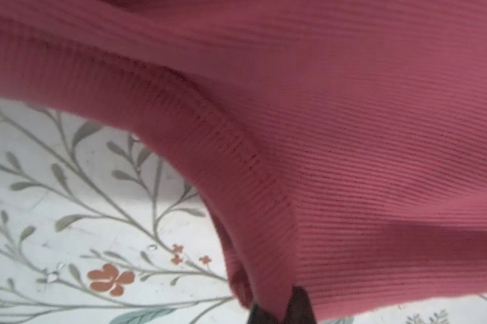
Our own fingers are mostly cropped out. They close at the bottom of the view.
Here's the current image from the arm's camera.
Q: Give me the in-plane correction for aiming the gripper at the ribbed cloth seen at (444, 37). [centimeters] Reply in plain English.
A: 4.4 cm to the right and 6.4 cm up in the gripper frame.
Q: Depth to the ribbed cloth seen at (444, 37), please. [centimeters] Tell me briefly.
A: Roughly 9.2 cm from the viewpoint.
